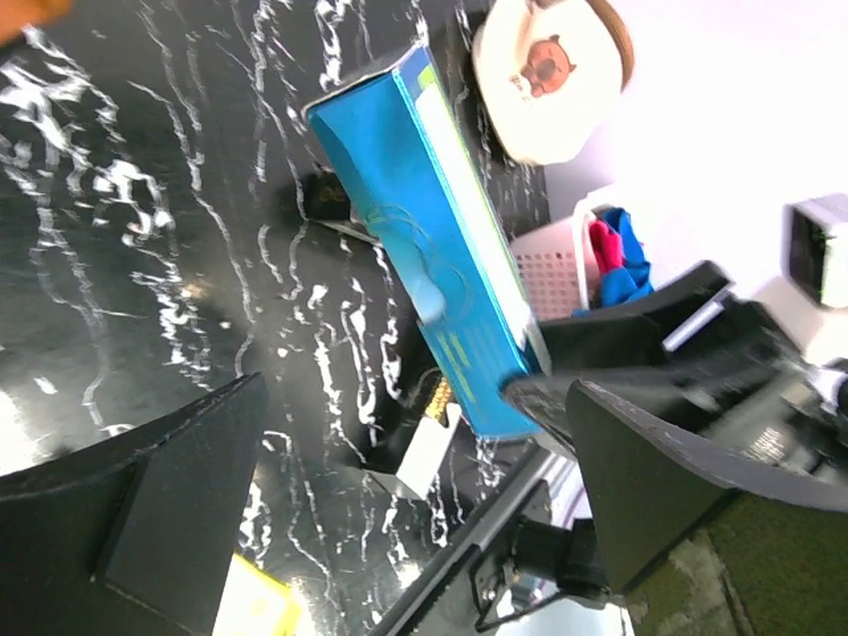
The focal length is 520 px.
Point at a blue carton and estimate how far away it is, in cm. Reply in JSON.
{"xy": [387, 131], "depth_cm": 18.2}
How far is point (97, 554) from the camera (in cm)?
7.0
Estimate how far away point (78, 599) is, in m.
0.068
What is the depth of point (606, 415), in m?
0.118
